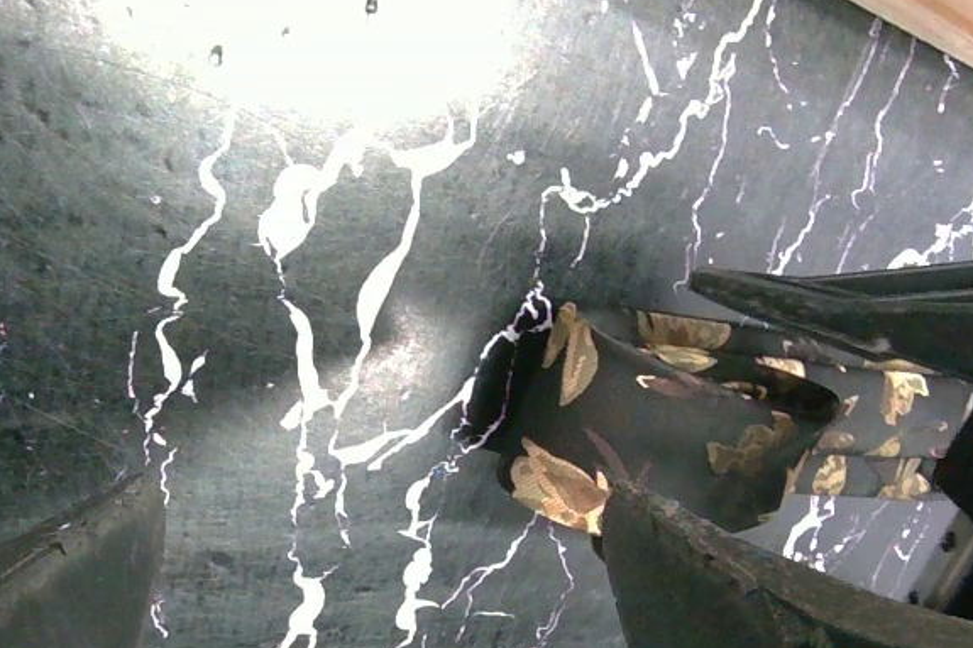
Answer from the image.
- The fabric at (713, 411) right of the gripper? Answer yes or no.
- Yes.
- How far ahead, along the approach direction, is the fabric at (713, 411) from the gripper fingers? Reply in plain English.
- In the pointing direction, the distance still to close between the jaws and the fabric at (713, 411) is 0.024 m.
